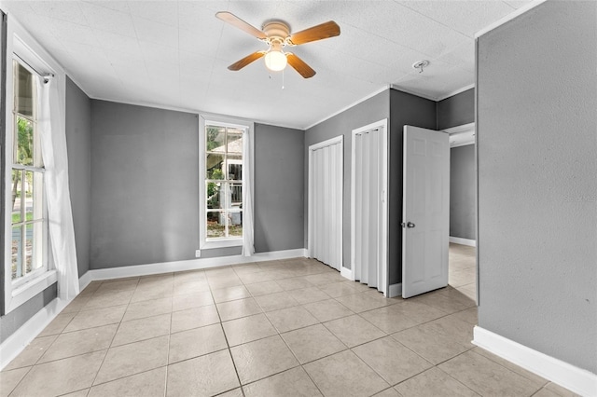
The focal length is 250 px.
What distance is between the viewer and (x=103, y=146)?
365 centimetres

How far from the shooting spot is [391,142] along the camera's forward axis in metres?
3.11

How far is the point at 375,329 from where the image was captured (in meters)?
2.39

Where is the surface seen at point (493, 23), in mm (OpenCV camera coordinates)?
(1529, -1368, 1986)

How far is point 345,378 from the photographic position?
1.74m

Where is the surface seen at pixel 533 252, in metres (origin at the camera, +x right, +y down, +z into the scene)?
(1.69, 0.39, 1.83)

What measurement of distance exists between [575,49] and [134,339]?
12.9 feet

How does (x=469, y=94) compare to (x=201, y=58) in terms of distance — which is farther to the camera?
(x=469, y=94)

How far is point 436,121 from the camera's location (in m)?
3.52

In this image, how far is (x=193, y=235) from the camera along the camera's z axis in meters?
4.19

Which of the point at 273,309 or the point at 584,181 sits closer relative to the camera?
the point at 584,181

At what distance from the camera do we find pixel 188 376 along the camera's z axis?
1.78 meters

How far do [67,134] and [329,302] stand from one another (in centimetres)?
355

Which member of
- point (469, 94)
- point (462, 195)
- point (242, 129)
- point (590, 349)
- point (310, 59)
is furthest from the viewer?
point (462, 195)

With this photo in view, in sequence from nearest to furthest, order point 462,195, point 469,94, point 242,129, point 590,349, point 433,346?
1. point 590,349
2. point 433,346
3. point 469,94
4. point 242,129
5. point 462,195

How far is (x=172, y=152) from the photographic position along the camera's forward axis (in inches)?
160

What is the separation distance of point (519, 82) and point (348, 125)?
217cm

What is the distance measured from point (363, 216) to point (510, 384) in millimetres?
2218

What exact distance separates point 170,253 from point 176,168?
1.36 meters

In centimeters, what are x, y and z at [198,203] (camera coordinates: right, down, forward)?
(-167, 9, 422)

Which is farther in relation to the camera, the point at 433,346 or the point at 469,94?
the point at 469,94

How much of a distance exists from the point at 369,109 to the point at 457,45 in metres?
1.26

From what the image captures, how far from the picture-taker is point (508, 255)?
77.4 inches
